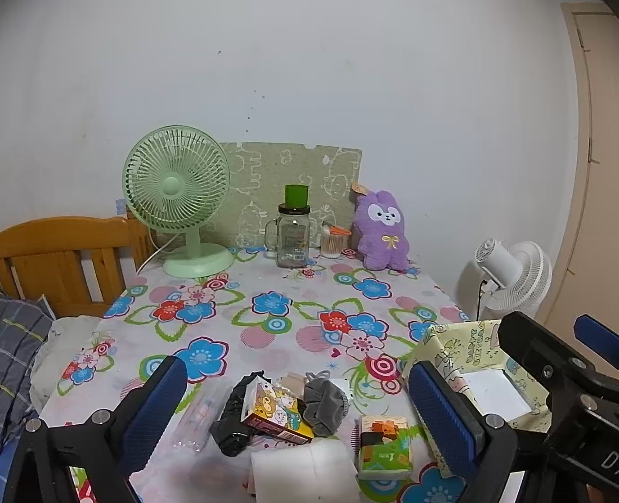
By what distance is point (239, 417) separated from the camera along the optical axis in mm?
228

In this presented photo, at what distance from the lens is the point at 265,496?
6.29 inches

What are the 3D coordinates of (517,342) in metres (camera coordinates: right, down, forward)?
(0.091, 0.036, 0.091)

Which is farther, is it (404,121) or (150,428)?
(404,121)

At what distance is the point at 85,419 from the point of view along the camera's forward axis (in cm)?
20.6

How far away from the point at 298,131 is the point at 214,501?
0.746 m

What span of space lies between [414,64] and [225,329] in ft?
2.747

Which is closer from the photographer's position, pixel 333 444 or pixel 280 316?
pixel 333 444

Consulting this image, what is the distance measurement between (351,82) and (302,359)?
2.221 ft

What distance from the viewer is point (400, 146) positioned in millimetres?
721

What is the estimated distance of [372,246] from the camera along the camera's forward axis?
2.200 ft

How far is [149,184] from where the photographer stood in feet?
1.467

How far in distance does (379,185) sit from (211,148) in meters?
0.474

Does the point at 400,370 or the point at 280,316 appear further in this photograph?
the point at 280,316

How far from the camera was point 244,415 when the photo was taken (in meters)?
0.220

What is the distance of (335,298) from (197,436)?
1.195ft

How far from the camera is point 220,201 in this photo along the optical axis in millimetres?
524

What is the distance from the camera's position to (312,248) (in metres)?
0.780

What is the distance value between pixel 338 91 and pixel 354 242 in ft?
1.393

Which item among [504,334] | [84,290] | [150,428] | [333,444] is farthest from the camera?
[84,290]

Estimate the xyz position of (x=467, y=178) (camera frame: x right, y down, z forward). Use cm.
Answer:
(51.5, -25.0, 78.0)

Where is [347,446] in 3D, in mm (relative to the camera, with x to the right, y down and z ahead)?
(43, 205, 241)

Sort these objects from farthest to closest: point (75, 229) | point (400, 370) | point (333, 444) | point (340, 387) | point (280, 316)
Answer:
point (75, 229)
point (280, 316)
point (400, 370)
point (340, 387)
point (333, 444)
